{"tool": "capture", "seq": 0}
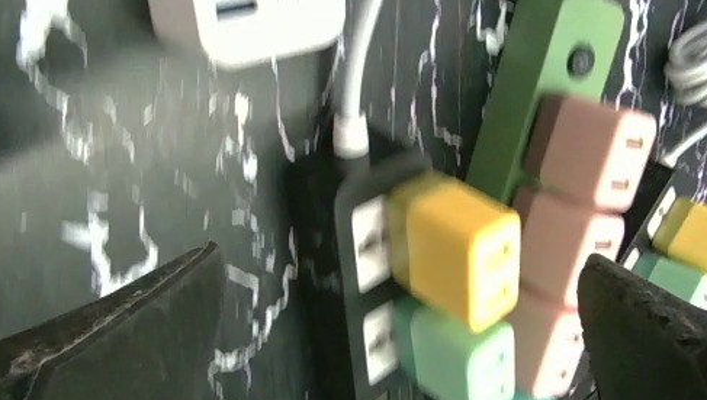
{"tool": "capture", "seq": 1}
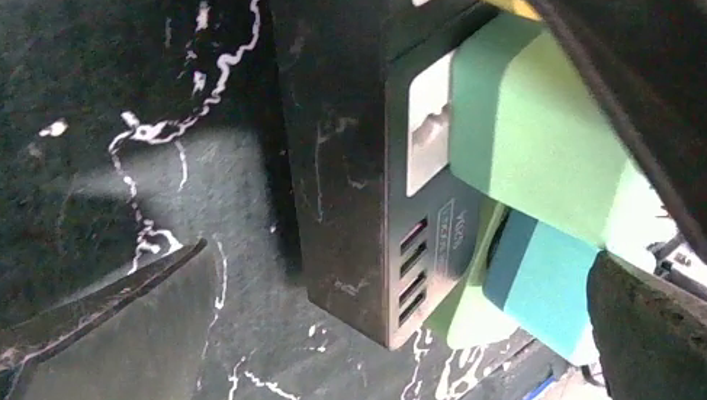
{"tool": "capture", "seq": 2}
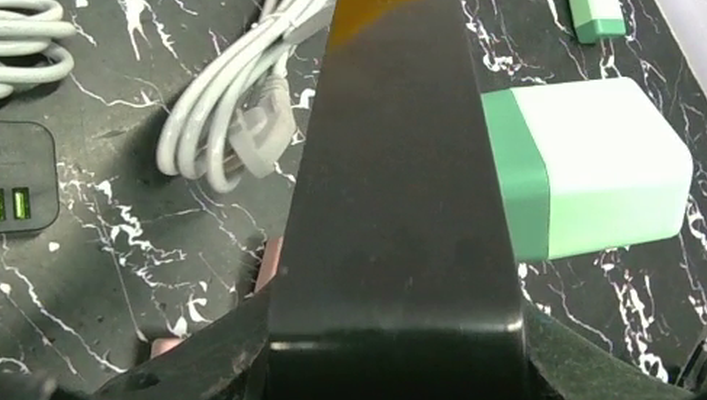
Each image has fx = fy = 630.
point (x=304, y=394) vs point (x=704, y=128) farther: point (x=704, y=128)
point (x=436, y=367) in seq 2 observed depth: 3in
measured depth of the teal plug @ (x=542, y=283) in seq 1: 8in
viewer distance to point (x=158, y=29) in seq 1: 5in
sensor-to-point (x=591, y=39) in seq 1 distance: 4in
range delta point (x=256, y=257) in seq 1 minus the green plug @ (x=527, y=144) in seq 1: 2in
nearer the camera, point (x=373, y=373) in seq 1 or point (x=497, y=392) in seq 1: point (x=373, y=373) in seq 1
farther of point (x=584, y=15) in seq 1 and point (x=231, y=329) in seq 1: point (x=231, y=329) in seq 1
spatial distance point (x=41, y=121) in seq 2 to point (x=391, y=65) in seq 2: 9in
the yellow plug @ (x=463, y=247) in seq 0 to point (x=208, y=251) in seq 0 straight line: 4in
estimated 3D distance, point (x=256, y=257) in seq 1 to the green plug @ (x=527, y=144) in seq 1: 4in
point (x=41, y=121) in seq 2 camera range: 13in
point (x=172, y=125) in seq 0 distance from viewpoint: 8in
